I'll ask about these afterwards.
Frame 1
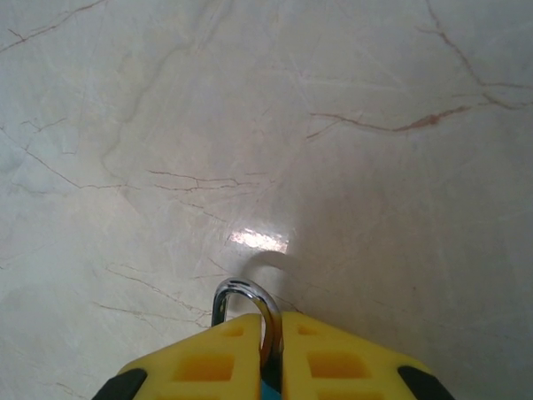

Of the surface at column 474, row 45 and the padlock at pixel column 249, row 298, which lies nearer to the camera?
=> surface at column 474, row 45
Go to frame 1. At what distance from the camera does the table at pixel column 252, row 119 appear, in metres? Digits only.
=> 0.084
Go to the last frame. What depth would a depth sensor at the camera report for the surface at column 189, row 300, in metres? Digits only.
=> 0.113
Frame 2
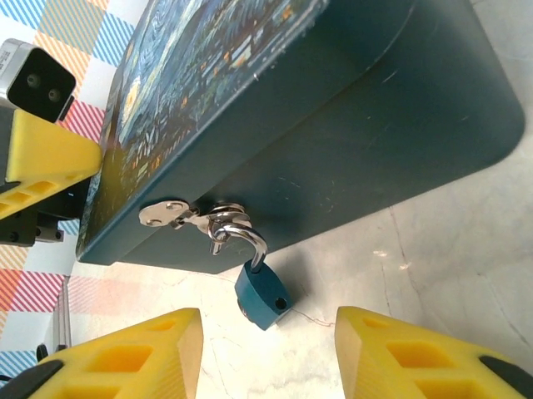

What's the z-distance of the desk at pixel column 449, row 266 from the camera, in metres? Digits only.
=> 0.093
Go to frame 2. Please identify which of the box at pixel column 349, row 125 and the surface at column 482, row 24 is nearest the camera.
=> box at pixel column 349, row 125
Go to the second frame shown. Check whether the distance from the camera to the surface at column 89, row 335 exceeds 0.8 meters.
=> No.
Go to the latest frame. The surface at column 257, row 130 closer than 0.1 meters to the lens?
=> Yes.
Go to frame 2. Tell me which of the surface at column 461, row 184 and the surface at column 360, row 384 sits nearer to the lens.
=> surface at column 360, row 384
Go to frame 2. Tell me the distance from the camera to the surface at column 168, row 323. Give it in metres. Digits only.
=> 0.081
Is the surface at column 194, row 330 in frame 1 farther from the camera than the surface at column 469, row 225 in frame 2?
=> Yes.
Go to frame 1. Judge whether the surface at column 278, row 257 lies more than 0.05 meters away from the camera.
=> Yes.
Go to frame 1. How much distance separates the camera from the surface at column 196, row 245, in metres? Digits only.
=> 0.104
